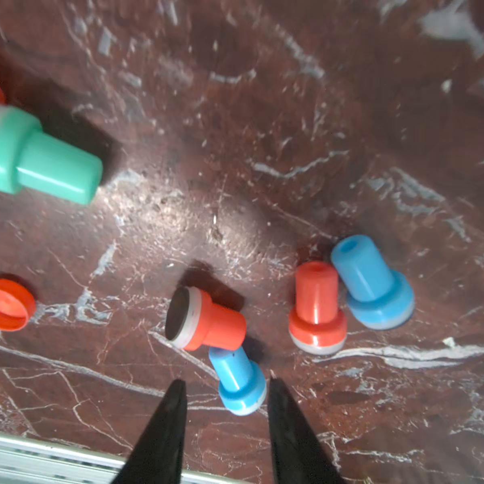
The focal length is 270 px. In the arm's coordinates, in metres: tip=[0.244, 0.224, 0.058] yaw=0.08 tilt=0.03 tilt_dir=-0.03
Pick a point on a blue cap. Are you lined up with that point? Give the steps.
Blue cap: pixel (242, 378)
Spot straight below the gripper: (226, 317)
Offset right in the picture ≈ 0.008 m
Offset up in the picture ≈ -0.038 m
Picture right, in the arm's axes = (cos(yaw), sin(yaw)) = (cos(0.08), sin(0.08)) = (0.997, 0.080)
Picture up, in the arm's axes = (-sin(yaw), cos(yaw)) = (-0.080, 0.997)
Move = offset right · picture right + offset up · picture up = 0.008 · (0.997, 0.080) + (-0.038) · (-0.080, 0.997) = (0.011, -0.037) m
Goal = tip + move = (0.244, 0.224) + (0.011, -0.037) = (0.255, 0.187) m
Length of the move = √(0.011² + (-0.037)²) = 0.039 m
Lined up (within 0.02 m)? 0.039 ≥ 0.02, so no
